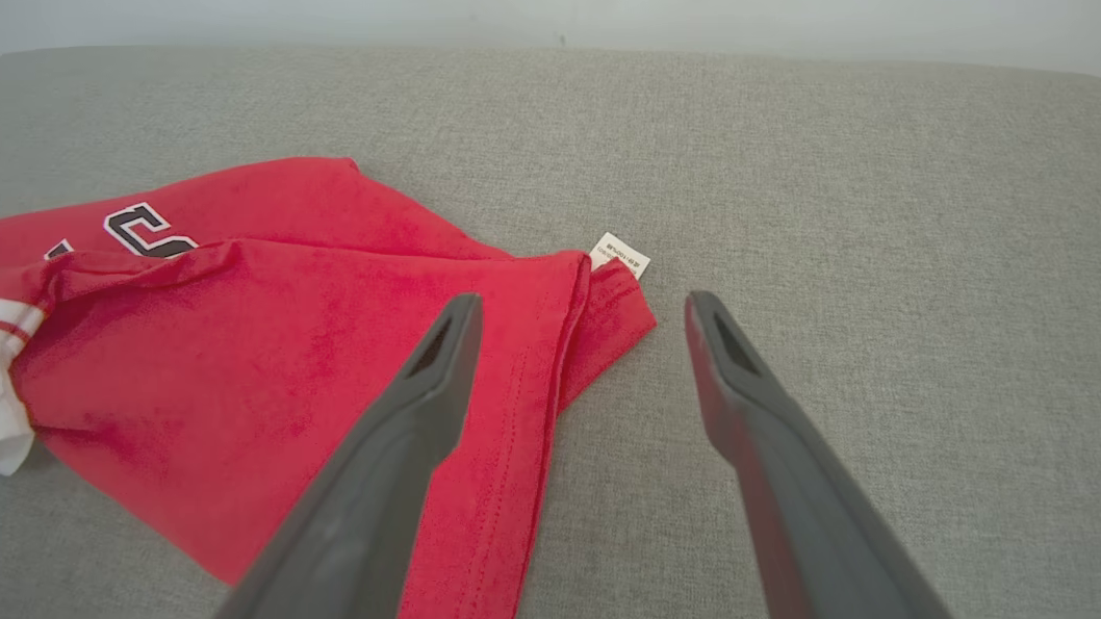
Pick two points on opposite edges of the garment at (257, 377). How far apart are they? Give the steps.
True size ≈ 18.0 cm
Opposite edges: (190, 555), (341, 160)
Size in the image = √((341 − 190)² + (555 − 160)²) = 423 px
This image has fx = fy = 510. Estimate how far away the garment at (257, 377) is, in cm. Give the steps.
Distance = focal length × true size / size in the image = 510 × 18.0 / 423 = 21.7 cm
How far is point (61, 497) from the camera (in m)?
0.204
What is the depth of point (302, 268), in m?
0.237
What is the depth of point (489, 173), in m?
0.285
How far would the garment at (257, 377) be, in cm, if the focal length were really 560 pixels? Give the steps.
Distance = focal length × true size / size in the image = 560 × 18.0 / 423 = 23.8 cm
